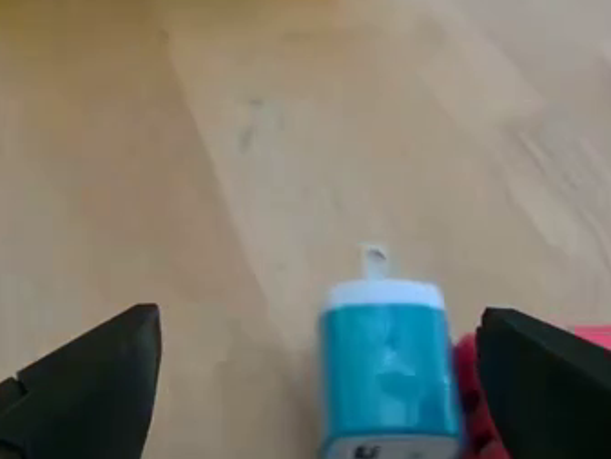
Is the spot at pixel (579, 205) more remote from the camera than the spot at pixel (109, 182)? Yes.
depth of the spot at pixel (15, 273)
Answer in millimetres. 148 mm.
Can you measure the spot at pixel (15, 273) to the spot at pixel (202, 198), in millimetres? 56 mm.
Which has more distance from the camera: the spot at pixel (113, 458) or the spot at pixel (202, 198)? The spot at pixel (202, 198).
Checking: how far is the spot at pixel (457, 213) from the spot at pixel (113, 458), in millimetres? 139 mm.
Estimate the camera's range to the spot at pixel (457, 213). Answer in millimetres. 191 mm.
